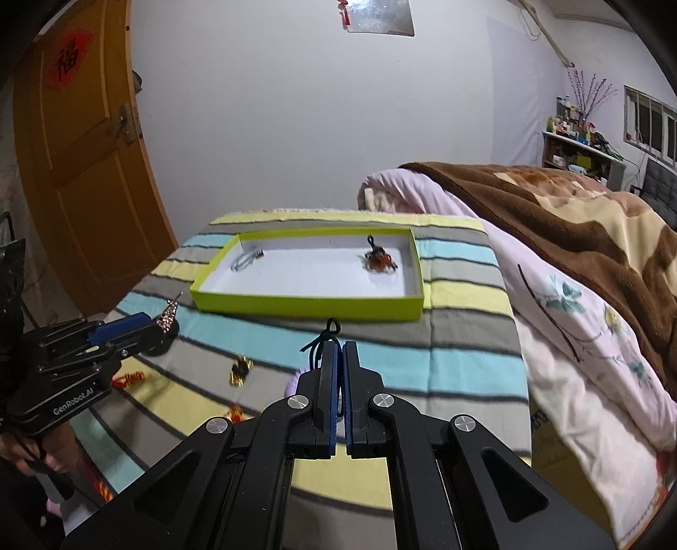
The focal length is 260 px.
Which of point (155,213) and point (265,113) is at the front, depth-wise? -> point (155,213)
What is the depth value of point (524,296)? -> approximately 358 millimeters
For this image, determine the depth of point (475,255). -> approximately 342 millimeters
